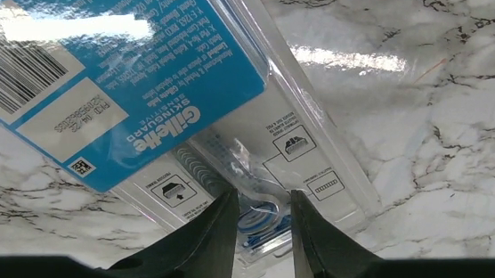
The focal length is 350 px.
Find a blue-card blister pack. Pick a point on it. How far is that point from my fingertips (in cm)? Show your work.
Where the fingertips would meet: at (263, 198), depth ≈ 14.9 cm
Blue-card blister pack: at (144, 69), depth ≈ 11.0 cm
Ahead = object depth − fingertip depth = 11.0 − 14.9 = -3.9 cm
Right of the fingertips ≈ -3.6 cm
Down from the fingertips ≈ -4.6 cm
Straight-line distance = √(ahead² + right² + down²) = √((-3.9)² + (-3.6)² + (-4.6)²) = 7.0 cm
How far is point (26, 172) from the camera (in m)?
0.149
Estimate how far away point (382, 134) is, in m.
0.173
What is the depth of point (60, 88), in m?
0.109
